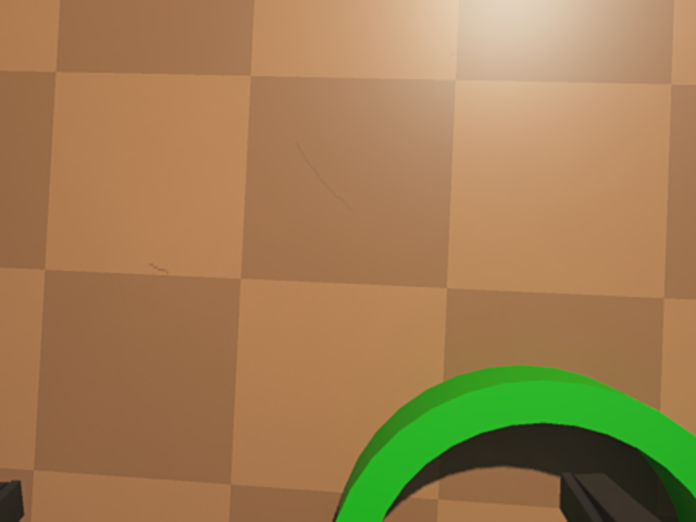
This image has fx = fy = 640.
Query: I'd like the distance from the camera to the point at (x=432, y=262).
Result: Around 16.1 cm.
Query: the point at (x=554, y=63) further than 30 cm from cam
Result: No.
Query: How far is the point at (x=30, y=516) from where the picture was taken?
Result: Around 16.7 cm.
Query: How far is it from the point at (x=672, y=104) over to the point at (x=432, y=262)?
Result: Around 7.0 cm.
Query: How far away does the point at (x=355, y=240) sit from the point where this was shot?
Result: Around 16.2 cm.
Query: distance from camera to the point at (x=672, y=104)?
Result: Around 15.7 cm.
